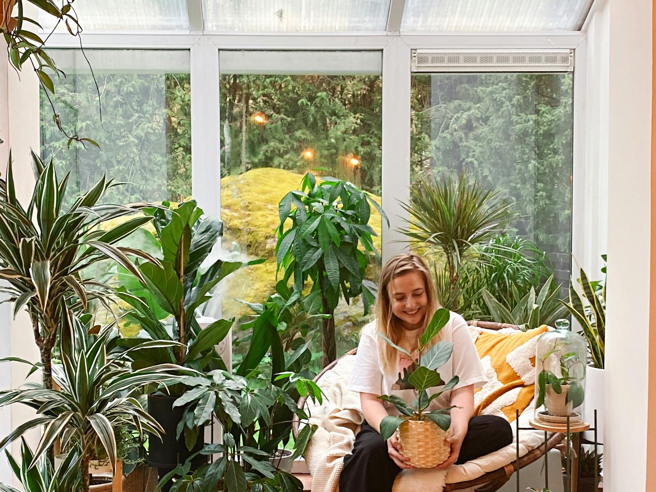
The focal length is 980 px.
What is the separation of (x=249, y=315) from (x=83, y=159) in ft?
3.92

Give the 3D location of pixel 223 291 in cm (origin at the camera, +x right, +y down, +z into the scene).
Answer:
(-56, 25, 523)

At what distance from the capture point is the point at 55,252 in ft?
8.47

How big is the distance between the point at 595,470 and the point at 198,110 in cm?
281

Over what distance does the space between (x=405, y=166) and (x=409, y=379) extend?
2033 millimetres

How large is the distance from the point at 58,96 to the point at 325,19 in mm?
1463

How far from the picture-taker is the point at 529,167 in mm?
5391

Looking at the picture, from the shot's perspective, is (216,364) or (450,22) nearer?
(216,364)

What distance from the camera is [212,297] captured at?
5.14 m

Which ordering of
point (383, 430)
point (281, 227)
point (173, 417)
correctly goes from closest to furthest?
point (383, 430) → point (173, 417) → point (281, 227)

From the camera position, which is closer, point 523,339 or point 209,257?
point 523,339

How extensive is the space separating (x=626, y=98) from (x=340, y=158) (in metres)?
2.42

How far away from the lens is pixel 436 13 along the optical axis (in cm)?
525

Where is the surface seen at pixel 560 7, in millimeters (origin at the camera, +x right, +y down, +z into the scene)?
(1211, -1240, 5236)

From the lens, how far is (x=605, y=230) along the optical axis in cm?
509

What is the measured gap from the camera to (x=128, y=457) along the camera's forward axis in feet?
12.8

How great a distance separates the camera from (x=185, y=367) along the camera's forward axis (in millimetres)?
3369

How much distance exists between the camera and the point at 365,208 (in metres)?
5.18

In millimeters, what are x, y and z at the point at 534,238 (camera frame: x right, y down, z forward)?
(1123, -37, 5387)

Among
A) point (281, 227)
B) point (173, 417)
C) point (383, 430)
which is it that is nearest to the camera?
point (383, 430)

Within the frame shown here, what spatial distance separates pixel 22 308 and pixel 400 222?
104 inches

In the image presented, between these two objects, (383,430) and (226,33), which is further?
(226,33)

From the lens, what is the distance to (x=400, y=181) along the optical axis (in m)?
5.33
